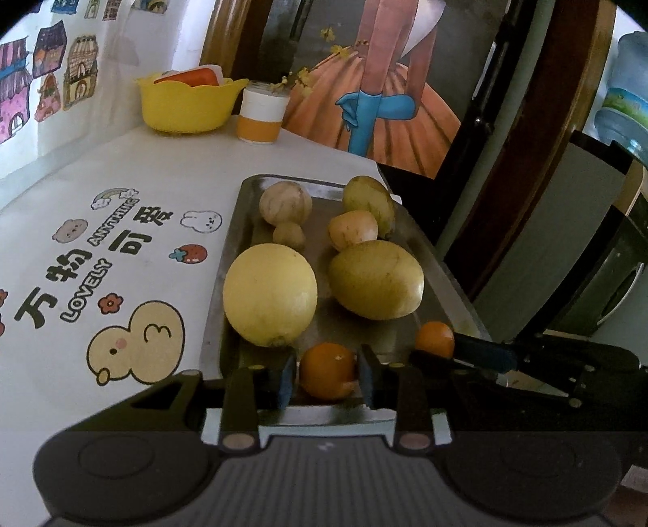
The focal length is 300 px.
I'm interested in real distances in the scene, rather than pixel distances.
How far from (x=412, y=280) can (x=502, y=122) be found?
1032mm

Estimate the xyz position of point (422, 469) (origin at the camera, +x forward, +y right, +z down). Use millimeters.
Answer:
(49, 19, 37)

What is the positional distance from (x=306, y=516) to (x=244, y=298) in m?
0.127

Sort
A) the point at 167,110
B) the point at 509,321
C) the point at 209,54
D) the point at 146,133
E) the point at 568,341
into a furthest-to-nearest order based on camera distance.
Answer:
the point at 509,321, the point at 209,54, the point at 146,133, the point at 167,110, the point at 568,341

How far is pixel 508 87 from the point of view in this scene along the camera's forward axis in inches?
30.66

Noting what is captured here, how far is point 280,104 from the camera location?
44.4 cm

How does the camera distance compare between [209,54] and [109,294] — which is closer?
[109,294]

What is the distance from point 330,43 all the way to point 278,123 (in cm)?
43.7

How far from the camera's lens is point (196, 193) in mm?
300

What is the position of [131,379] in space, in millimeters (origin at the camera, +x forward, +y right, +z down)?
(134, -107, 54)

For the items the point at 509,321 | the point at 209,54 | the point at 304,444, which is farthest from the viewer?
the point at 509,321

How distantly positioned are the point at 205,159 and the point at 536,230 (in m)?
0.799

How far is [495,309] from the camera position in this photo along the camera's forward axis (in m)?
0.798

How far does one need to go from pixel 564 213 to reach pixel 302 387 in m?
0.772

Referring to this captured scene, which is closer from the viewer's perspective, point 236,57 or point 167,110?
point 167,110

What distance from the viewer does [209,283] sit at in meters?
0.208

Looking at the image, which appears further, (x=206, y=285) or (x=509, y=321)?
(x=509, y=321)

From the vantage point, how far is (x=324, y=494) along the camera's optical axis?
1.72 inches

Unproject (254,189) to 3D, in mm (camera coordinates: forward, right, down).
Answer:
(326, -84, -105)

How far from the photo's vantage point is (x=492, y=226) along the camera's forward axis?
868 mm

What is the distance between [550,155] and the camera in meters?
0.616

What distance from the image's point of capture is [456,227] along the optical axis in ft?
3.552

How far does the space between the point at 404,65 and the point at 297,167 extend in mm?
620
